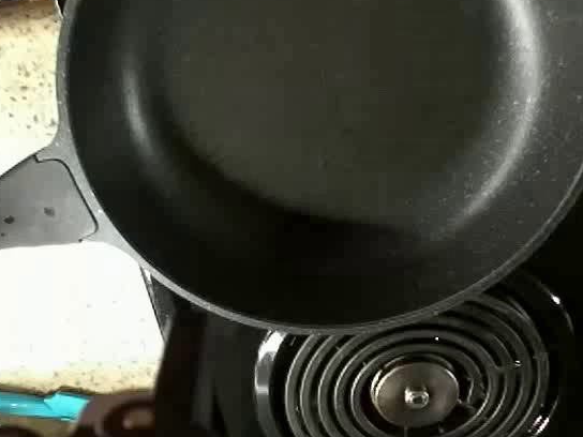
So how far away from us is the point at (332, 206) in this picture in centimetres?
47.4 cm
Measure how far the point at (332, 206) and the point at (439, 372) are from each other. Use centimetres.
15.8 cm
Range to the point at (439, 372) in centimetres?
54.7 cm
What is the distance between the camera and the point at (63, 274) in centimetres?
56.3 cm
